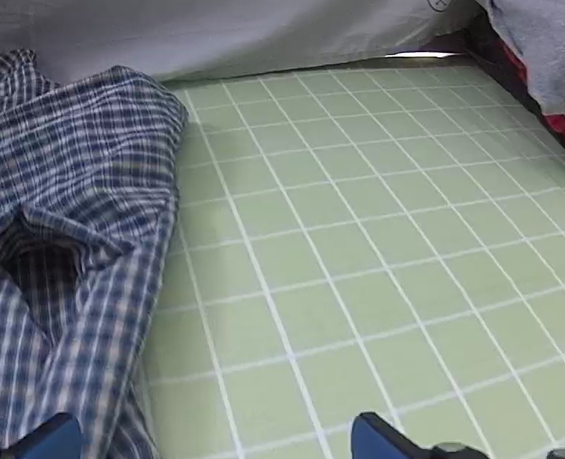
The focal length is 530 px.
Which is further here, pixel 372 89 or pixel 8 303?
pixel 372 89

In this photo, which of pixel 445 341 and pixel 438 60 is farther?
pixel 438 60

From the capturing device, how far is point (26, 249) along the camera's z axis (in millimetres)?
279

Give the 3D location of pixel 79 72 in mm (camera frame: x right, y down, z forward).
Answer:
(-191, -156, 477)

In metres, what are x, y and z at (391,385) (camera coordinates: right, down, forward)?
(0.056, 0.076, 0.257)

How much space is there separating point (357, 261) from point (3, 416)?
0.711ft

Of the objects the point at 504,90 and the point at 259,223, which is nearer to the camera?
the point at 259,223

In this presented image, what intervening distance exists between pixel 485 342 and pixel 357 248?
0.099 m

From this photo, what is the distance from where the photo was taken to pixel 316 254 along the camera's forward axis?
32.8cm

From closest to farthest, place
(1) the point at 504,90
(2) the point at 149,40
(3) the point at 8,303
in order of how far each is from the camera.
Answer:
(3) the point at 8,303
(2) the point at 149,40
(1) the point at 504,90

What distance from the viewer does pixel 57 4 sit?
432 millimetres

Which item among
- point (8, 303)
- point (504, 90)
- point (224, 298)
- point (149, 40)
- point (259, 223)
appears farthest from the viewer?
point (504, 90)

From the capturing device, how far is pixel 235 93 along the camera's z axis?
493 millimetres

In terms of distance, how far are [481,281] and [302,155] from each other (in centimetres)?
17.0

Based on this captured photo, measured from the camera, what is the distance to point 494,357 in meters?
0.272

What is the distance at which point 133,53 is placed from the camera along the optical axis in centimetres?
47.9

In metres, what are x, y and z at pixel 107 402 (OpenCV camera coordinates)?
(-0.071, 0.070, 0.203)

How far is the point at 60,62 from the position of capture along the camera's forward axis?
471mm

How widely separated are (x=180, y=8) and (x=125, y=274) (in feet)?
1.025

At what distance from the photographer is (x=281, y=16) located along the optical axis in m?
0.485

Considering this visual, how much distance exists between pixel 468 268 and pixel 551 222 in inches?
3.92

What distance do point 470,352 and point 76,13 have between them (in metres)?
0.428

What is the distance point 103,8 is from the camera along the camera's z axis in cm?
44.6
